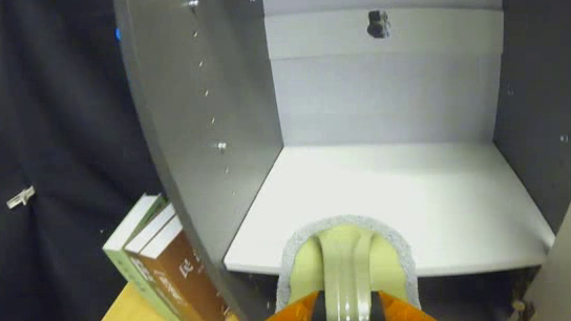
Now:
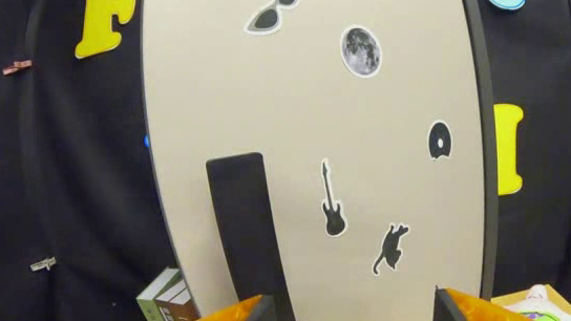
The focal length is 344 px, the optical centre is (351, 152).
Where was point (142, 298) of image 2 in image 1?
[110, 247]
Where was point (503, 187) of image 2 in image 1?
hidden
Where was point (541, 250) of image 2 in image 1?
out of view
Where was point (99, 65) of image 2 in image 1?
out of view
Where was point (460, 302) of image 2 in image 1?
moved
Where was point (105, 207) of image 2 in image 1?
[79, 121]
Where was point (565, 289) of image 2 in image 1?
out of view
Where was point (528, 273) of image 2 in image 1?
hidden
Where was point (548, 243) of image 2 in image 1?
out of view
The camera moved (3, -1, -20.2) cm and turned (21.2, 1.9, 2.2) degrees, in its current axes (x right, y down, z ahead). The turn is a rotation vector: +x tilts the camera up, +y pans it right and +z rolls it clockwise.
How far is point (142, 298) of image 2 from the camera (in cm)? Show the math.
Match in image 1: (110, 247)
Lens distortion: too large to triangulate
Depth by eye ≈ 50.7 cm
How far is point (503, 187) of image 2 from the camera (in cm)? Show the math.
Match in image 1: hidden, so can't triangulate
Depth by eye ≈ 106.3 cm
